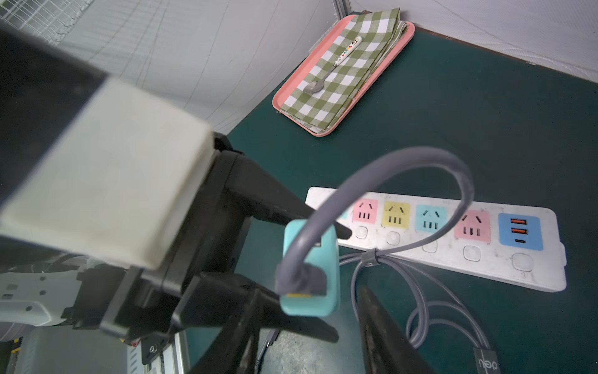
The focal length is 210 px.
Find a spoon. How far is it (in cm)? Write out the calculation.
Location: (316, 84)
Edge pixels: (308, 93), (359, 44)
Size in the image = √((359 - 308)² + (93 - 44)²) = 71 px
Real size ≈ 16.4 cm
Depth = focal length · real size / size in the image = 210 · 16.4 / 71 = 48.5 cm
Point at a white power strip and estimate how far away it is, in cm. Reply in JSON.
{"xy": [503, 244], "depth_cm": 23.3}
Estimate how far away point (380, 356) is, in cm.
7.0
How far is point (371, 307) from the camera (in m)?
0.080
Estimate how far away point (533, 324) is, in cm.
21.7
